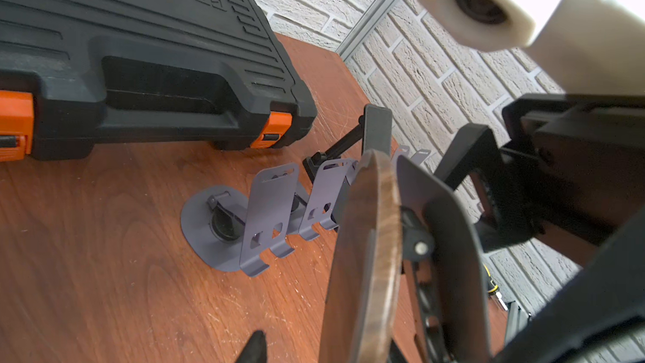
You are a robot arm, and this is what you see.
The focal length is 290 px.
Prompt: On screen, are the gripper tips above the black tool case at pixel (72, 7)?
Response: No.

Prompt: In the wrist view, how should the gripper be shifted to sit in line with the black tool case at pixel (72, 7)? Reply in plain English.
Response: 17.9 centimeters to the left and 9.4 centimeters up should do it.

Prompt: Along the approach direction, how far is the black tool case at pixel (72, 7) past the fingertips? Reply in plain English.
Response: Approximately 17.4 centimeters.

